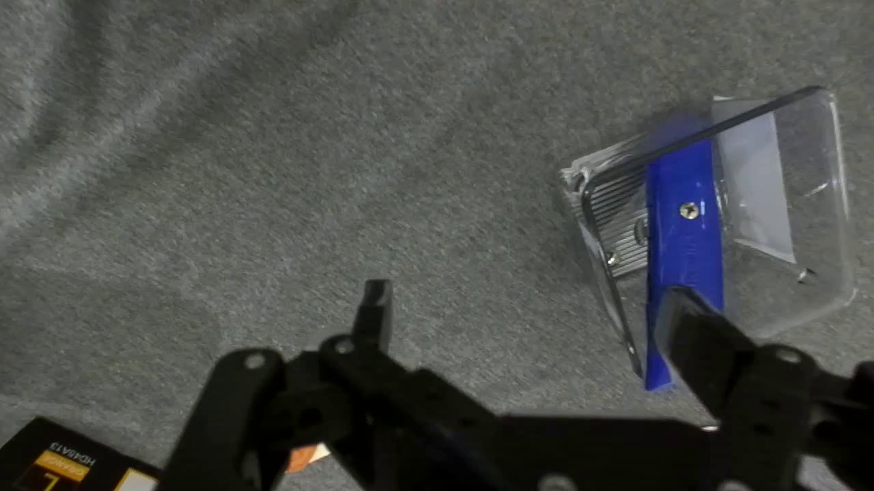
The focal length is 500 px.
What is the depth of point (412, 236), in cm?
27.8
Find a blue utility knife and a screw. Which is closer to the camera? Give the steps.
Blue utility knife: pixel (684, 254), depth ≈ 22.0 cm
Screw: pixel (253, 362), depth ≈ 10.5 cm
Comparison: 10.5 < 22.0
Closer to the camera: screw
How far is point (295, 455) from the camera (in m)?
0.289
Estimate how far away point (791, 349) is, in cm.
11.8
